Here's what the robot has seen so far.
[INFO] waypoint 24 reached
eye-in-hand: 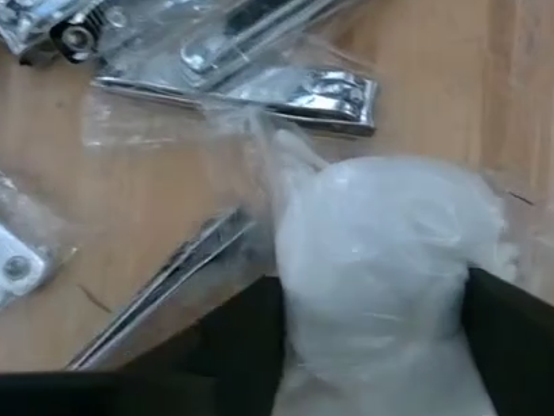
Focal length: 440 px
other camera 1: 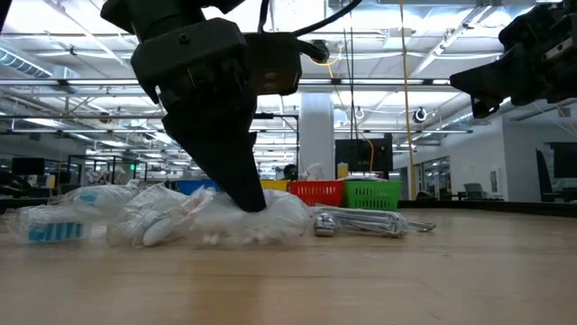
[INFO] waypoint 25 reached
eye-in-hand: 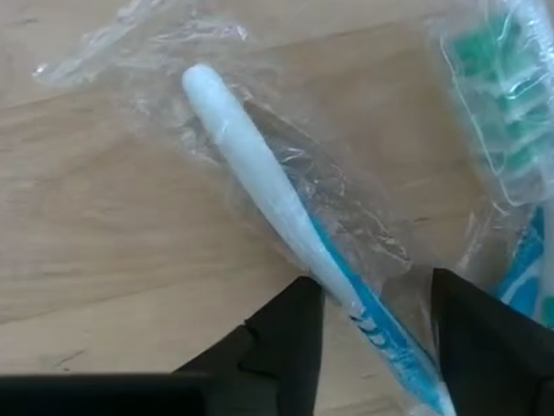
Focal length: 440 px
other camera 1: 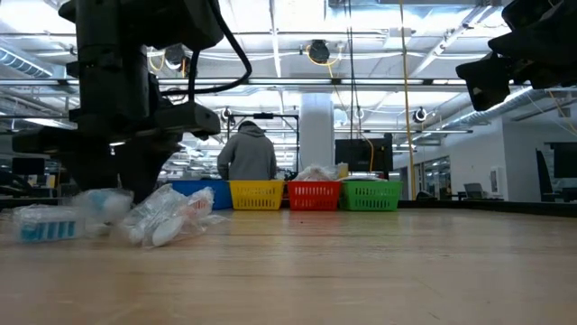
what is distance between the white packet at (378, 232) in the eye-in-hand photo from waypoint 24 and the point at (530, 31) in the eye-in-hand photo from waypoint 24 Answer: 8.6 cm.
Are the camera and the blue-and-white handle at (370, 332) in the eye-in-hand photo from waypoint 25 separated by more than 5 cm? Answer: Yes.
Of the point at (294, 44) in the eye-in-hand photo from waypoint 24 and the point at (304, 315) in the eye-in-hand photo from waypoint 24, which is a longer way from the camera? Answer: The point at (294, 44) in the eye-in-hand photo from waypoint 24.
